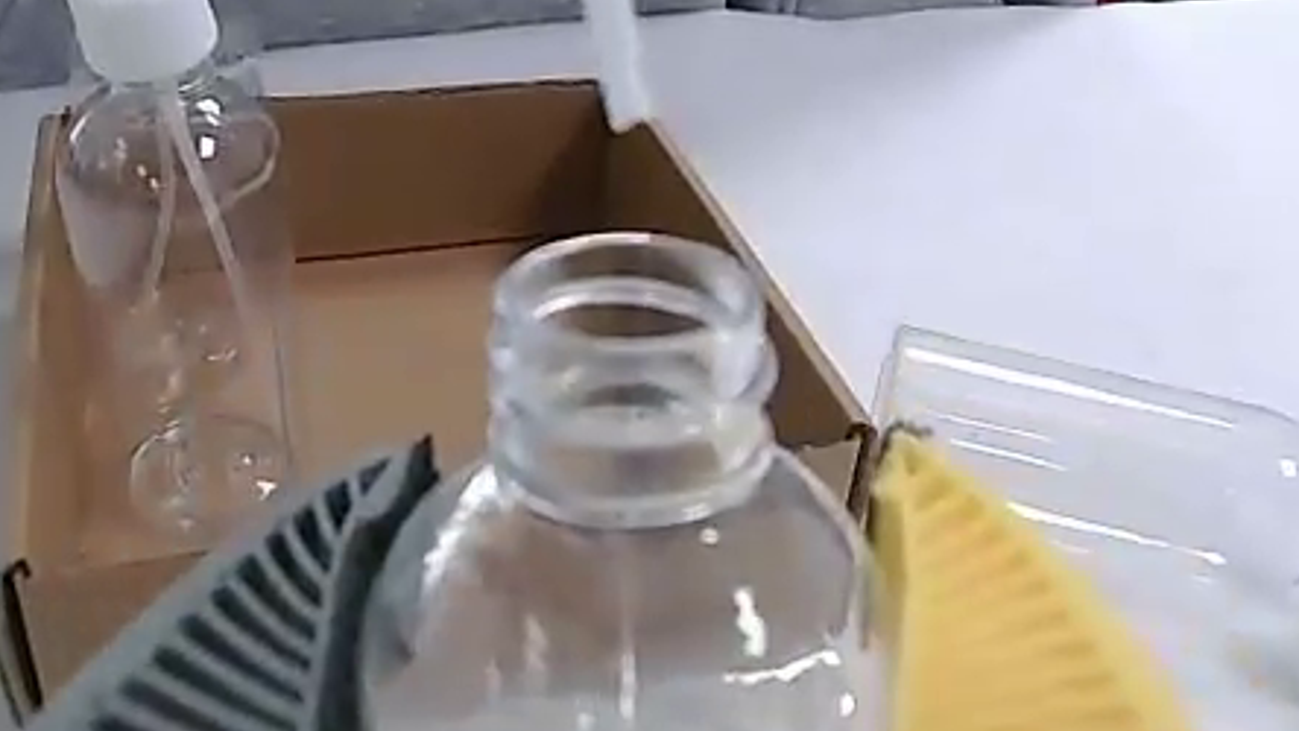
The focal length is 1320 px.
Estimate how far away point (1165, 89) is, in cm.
46.8
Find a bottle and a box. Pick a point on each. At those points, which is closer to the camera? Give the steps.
Bottle: pixel (624, 665), depth ~ 12.3 cm
Box: pixel (422, 188), depth ~ 36.0 cm
Compare the depths: 12.3 < 36.0
Closer to the camera: bottle
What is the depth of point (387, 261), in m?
0.36
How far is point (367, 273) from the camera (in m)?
0.35
